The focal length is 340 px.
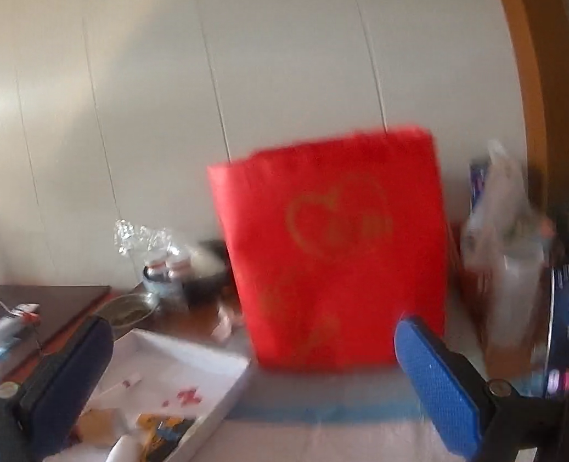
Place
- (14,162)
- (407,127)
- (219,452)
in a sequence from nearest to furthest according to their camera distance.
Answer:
1. (219,452)
2. (407,127)
3. (14,162)

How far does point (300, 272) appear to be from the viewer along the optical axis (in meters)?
0.383

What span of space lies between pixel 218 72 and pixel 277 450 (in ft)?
2.589

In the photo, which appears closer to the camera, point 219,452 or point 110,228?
point 219,452

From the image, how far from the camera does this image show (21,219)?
1.052 meters

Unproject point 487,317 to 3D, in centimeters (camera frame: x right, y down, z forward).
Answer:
(28.7, 12.2, 40.4)

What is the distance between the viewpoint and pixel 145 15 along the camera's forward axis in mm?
729

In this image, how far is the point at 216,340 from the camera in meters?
0.554

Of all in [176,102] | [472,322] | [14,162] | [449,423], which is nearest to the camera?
[449,423]

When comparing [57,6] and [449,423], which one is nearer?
[449,423]

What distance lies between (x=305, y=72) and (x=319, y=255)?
0.533m

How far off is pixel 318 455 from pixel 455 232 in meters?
0.456

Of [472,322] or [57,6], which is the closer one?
[472,322]

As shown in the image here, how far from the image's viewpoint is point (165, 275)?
0.679 m

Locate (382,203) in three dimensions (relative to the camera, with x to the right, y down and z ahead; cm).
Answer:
(10.1, -2.7, 33.8)

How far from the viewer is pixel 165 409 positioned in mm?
396

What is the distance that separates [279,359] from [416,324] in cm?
36.6

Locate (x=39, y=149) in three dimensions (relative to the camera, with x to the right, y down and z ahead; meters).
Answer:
(-0.845, -0.278, 0.927)

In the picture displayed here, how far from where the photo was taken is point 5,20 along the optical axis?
2.548ft

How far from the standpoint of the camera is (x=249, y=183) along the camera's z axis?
0.356 meters

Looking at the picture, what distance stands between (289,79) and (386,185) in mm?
522

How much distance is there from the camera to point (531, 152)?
656 mm

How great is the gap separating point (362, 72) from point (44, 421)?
2.642ft
